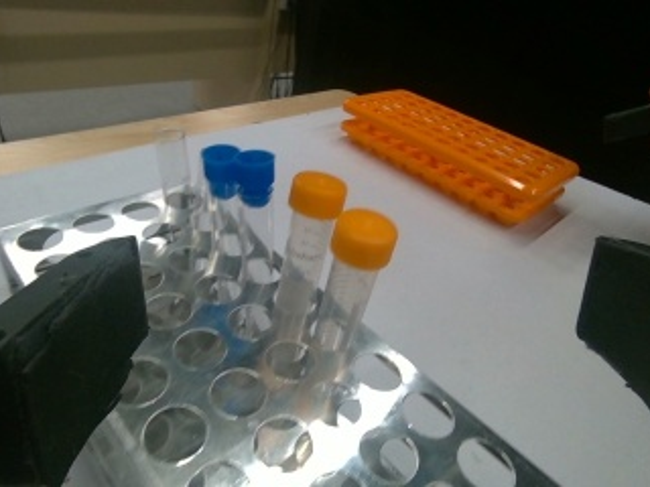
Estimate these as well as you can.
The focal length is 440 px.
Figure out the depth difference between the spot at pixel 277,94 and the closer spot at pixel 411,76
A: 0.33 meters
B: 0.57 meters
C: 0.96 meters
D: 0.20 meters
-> B
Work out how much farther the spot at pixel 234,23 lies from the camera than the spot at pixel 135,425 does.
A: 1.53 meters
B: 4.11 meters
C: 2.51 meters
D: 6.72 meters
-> A
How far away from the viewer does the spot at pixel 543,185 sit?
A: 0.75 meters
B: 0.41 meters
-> B
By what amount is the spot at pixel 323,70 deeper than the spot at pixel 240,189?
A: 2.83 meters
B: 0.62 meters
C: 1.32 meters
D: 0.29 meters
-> C
